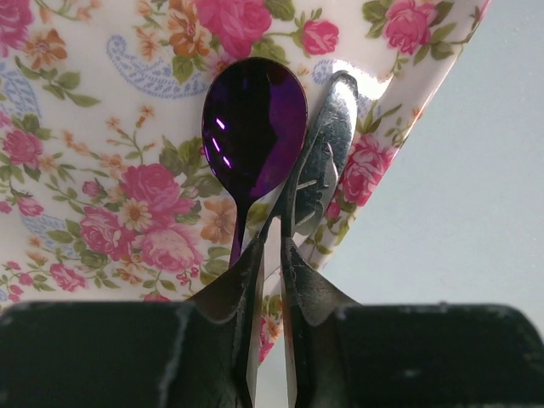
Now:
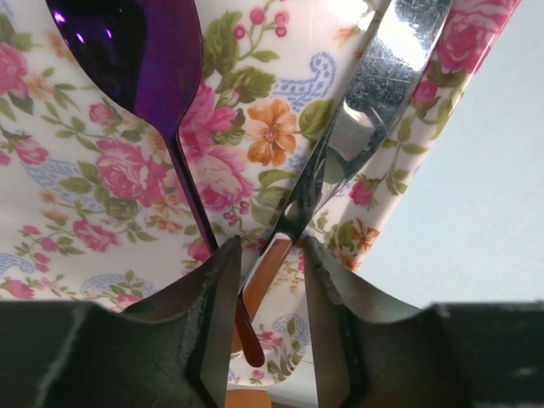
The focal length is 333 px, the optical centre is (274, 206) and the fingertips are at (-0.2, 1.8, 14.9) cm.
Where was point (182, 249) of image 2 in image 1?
[139, 298]
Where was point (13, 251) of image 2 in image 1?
out of view
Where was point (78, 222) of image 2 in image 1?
[55, 264]
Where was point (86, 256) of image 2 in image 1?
[55, 293]
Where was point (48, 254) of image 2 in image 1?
[22, 287]
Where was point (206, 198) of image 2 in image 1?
[164, 261]
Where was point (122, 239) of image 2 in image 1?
[90, 283]
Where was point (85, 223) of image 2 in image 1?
[61, 266]
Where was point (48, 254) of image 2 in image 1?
[23, 287]
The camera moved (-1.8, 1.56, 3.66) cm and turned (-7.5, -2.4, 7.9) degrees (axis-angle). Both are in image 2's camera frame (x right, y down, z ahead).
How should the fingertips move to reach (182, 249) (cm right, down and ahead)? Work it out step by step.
In image 1: (139, 298)
Lens distortion: small
With the camera's turn undone = (139, 298) rotated by (7.5, 2.4, -7.9) degrees = (169, 267)
Disparity in y = 267 - 249 = 18 px
Pixels from centre = 267 - 206 = 61 px
Depth = (focal length * move down - pixels from centre * move ahead) / disparity = (333 * 1.56 - 61 * 3.66) / 18 = (519.48 - 223.26) / 18 = 296.22 / 18 = 16.5 cm
Right of the camera = (x - centre x) * depth / focal length = (182 - 274) * 16.5 / 333 = -4.6 cm
Down from the camera = (y - centre y) * depth / focal length = (249 - 206) * 16.5 / 333 = 2.1 cm
Offset = (right, down, depth) - fingertips = (-4.6, 2.1, 16.5) - (-0.2, 1.8, 14.9) = (-4.4, 0.3, 1.6) cm
Between the fingers? maybe
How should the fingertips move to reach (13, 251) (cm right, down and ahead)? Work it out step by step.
In image 1: out of view, so can't triangulate
Depth ~ 15.7 cm
Right of the camera ~ -12.5 cm
Down from the camera ~ 2.1 cm
Offset = (right, down, depth) - fingertips = (-12.5, 2.1, 15.7) - (-0.2, 1.8, 14.9) = (-12.3, 0.3, 0.8) cm
Between the fingers? no
